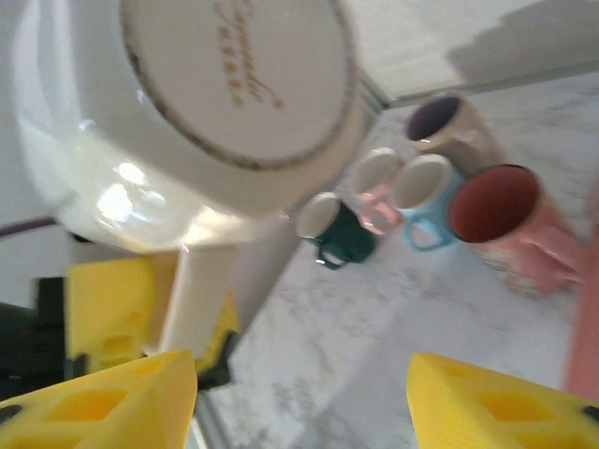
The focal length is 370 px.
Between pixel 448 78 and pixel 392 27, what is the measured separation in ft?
0.46

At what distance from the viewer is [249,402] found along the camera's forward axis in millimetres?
622

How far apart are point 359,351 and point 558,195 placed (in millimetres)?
310

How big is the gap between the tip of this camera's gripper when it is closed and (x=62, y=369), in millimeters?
133

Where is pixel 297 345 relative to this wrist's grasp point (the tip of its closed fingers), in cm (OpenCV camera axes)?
(-0.4, 16.0, 51.7)

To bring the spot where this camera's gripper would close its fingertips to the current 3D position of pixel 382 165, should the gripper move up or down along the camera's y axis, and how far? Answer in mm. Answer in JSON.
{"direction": "up", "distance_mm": 124}

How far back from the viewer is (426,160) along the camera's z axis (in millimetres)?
457

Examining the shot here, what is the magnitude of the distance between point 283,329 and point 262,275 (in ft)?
0.51

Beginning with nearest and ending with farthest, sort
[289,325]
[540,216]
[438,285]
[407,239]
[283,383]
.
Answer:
[540,216]
[407,239]
[438,285]
[283,383]
[289,325]

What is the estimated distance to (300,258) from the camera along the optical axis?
746mm

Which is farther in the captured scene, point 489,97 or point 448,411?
point 489,97

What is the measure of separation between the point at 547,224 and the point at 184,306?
1.005ft

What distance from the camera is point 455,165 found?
18.40 inches

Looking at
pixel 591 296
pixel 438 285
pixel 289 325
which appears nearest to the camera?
pixel 591 296

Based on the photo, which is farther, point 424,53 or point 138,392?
point 424,53

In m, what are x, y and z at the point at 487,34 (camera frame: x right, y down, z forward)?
(0.283, -0.291, 0.549)

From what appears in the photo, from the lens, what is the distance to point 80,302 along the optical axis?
13.0cm

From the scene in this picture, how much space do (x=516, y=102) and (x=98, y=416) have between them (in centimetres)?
63.4

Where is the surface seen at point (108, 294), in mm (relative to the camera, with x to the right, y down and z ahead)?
(-68, 24, 130)

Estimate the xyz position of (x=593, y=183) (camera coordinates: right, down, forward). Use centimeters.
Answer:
(31.9, -4.7, 39.5)

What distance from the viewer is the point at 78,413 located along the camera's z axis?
7.0cm

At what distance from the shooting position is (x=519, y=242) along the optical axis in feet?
1.02

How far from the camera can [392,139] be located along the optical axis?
0.73 m

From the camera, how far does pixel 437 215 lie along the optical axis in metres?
0.43

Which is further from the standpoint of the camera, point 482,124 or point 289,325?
point 289,325

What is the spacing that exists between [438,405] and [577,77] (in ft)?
1.92

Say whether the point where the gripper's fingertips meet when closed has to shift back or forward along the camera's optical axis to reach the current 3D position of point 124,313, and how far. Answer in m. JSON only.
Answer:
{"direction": "forward", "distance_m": 0.033}
